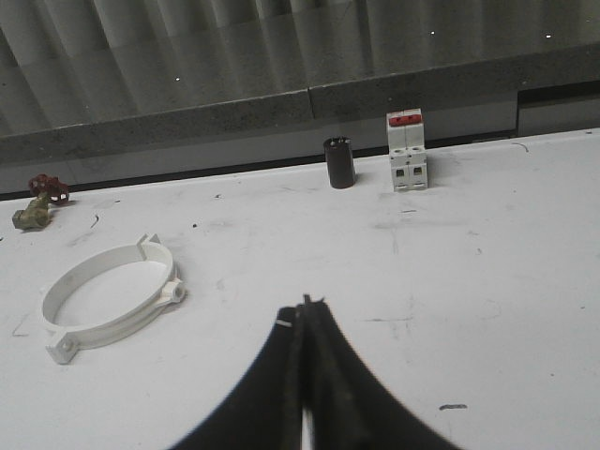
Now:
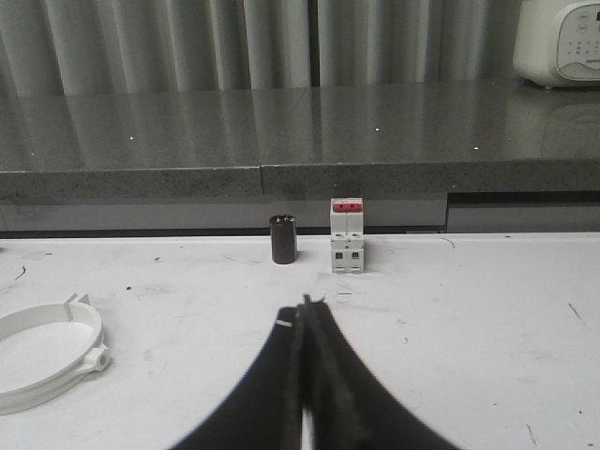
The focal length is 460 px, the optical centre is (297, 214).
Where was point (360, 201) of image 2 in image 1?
[418, 111]
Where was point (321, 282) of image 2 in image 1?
[383, 202]
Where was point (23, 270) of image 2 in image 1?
[97, 218]
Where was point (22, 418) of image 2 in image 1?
[113, 349]
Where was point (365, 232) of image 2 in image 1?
[427, 145]
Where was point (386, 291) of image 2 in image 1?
[454, 203]
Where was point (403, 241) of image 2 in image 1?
[469, 151]
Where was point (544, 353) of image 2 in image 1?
out of view
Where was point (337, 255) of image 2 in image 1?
[398, 172]
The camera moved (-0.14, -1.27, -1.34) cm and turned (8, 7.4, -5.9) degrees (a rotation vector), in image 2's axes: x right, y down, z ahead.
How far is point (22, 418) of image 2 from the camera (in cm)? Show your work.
Match in image 1: (113, 349)
Lens distortion: small
Without the rotation = (113, 349) rotated by (-8, -7.4, 5.9) degrees = (9, 408)
Disparity in x = 9 - 22 = -13 px
Pixels from centre = 9 - 297 = -288 px
Depth = (focal length × move right - pixels from centre × move ahead) / disparity = (460 × (-0.14) - (-288) × (-1.34)) / (-13) = (-64.4 - 385.92) / (-13) = -450.32 / (-13) = 34.6 cm
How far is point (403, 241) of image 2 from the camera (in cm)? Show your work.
Match in image 1: (469, 151)
Lens distortion: small
Without the rotation = (469, 151) rotated by (-8, -7.4, 5.9) degrees = (405, 231)
Disparity in y = 231 - 241 = -10 px
Pixels from centre = 231 - 214 = 17 px
Depth = (focal length × move down - pixels from centre × move ahead) / disparity = (460 × (-1.27) - 17 × (-1.34)) / (-10) = (-584.2 - (-22.78)) / (-10) = -561.42 / (-10) = 56.1 cm
